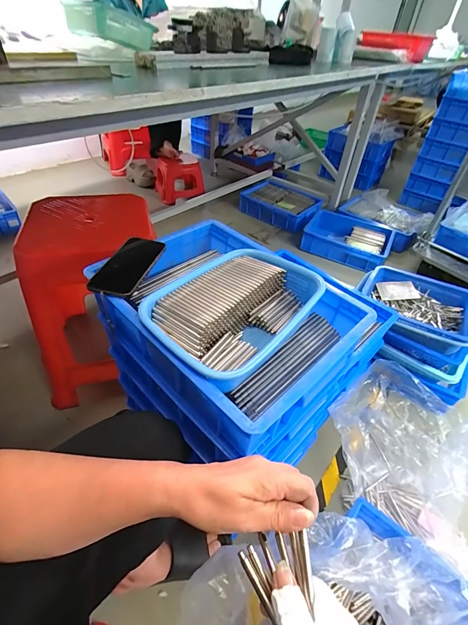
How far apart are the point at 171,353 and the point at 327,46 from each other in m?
1.476

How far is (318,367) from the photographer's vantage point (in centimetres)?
42.9

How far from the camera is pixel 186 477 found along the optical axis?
28.5cm

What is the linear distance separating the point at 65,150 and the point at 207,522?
2.291m

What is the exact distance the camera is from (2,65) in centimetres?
50.0

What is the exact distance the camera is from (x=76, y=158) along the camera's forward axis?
209.1 centimetres

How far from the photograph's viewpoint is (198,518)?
0.865ft

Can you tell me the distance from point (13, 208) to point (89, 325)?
77.4 centimetres

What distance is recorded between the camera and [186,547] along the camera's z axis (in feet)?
1.941

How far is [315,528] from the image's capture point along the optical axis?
59.1 centimetres

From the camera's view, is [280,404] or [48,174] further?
[48,174]

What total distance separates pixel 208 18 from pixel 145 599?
78.89 inches

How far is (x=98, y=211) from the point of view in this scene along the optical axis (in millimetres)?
837

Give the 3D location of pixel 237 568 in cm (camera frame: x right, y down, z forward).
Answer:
(0.7, 49.8, 61.4)

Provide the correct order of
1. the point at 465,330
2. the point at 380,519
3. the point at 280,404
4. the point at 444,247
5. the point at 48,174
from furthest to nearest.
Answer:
the point at 48,174, the point at 444,247, the point at 465,330, the point at 380,519, the point at 280,404

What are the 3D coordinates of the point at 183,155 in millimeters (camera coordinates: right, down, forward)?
(-303, -934, 1872)

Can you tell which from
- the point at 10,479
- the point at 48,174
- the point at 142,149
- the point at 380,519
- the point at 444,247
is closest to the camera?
the point at 10,479

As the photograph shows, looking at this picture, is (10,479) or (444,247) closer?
(10,479)

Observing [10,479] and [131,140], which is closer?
[10,479]

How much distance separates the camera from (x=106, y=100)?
0.494 metres

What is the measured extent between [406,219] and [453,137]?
0.635m

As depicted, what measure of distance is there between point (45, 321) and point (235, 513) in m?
0.671

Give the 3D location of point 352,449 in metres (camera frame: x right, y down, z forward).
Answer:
(0.302, 0.350, 0.804)
